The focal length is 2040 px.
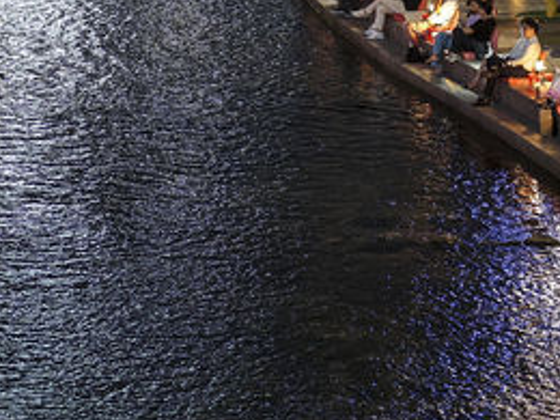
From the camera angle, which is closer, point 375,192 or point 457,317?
point 457,317

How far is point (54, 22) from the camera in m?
36.0

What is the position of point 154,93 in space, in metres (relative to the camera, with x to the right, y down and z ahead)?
(-1.88, -1.74, 30.43)

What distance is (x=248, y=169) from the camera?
26.2 meters

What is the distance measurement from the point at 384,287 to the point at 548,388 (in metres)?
3.42

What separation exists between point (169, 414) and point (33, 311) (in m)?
3.16

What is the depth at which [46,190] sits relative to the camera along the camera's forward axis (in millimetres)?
25008

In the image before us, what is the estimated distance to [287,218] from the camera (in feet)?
78.8

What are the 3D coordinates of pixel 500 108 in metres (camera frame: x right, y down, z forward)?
(3.04, -1.40, 28.51)

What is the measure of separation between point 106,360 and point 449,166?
27.5ft

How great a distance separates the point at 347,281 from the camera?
2182 centimetres

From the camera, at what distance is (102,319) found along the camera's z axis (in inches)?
803

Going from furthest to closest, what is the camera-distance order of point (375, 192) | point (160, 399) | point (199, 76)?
point (199, 76)
point (375, 192)
point (160, 399)

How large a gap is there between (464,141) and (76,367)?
1004 cm

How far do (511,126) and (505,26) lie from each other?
21.2 ft

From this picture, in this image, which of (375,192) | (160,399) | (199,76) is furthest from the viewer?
(199,76)

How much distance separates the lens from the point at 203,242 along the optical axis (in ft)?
75.8

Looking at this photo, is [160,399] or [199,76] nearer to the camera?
[160,399]

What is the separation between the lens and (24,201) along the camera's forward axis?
2452 cm

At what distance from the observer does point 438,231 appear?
2362cm

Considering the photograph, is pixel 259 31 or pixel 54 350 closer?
pixel 54 350

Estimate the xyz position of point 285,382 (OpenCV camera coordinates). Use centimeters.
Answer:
(5, 158, 1882)

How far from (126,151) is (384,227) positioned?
15.2ft
